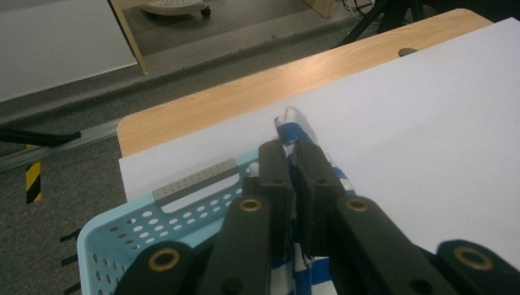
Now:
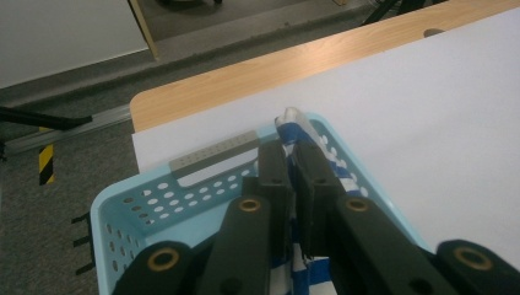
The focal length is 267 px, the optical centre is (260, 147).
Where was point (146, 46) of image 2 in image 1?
[135, 60]
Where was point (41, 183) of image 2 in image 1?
[28, 202]
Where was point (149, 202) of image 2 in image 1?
[134, 229]
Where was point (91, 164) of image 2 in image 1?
[80, 180]
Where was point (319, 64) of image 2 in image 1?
[300, 84]
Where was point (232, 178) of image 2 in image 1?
[214, 202]
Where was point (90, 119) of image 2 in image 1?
[78, 135]
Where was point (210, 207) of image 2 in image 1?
[194, 229]
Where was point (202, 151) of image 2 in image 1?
[185, 180]
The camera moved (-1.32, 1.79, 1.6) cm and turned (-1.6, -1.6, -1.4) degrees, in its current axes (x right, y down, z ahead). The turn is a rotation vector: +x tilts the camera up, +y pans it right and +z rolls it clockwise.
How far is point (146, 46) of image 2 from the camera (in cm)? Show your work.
Match in image 1: (135, 60)
Lens distortion: small
With the camera's turn undone = (135, 60) rotated by (1.6, 1.6, 1.4) degrees = (145, 50)
Parallax in y = 50 - 46 = 4 px, too small to triangulate
Depth by eye ~ 128.9 cm
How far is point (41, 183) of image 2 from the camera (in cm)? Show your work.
Match in image 1: (28, 202)
Lens distortion: small
With the camera's turn undone = (28, 202) rotated by (1.6, 1.6, 1.4) degrees = (41, 188)
Parallax in y = 188 - 183 = 5 px, too small to triangulate
Depth by eye ~ 97.8 cm
